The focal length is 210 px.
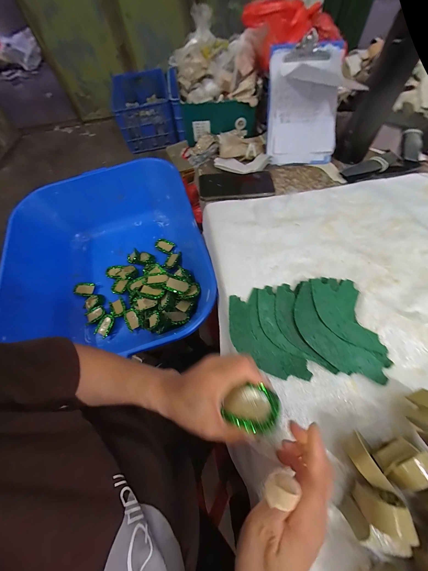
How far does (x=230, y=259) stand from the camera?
0.39 m

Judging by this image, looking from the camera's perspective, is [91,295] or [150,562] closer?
[150,562]

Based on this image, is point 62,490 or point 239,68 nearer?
point 62,490

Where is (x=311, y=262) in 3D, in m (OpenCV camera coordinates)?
(0.174, -0.042, 0.380)

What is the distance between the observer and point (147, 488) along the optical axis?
0.26 m

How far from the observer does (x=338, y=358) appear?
292 mm

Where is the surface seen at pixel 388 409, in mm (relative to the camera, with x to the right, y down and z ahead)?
(224, 159, 274)

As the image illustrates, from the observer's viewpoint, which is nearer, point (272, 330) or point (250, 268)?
point (272, 330)

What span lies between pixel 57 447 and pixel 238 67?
74.1 centimetres

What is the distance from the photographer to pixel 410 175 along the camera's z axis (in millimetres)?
461

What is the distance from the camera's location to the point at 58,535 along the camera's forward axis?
14.5 centimetres

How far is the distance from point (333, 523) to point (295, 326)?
21.2 cm

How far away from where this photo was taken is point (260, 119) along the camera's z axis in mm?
524

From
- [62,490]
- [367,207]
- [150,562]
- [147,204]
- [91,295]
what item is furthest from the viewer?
[147,204]

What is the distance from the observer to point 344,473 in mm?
247

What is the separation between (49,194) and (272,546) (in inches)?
35.03

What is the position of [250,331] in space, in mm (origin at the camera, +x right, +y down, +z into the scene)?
(55, 70, 324)

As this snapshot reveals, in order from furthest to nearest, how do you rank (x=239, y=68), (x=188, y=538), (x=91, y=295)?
(x=91, y=295)
(x=239, y=68)
(x=188, y=538)

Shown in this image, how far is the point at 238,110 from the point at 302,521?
26.60 inches

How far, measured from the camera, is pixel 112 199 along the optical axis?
74.0 cm

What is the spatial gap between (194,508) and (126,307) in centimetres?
46.6

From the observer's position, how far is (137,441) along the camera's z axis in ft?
0.94

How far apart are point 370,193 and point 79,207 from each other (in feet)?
2.71
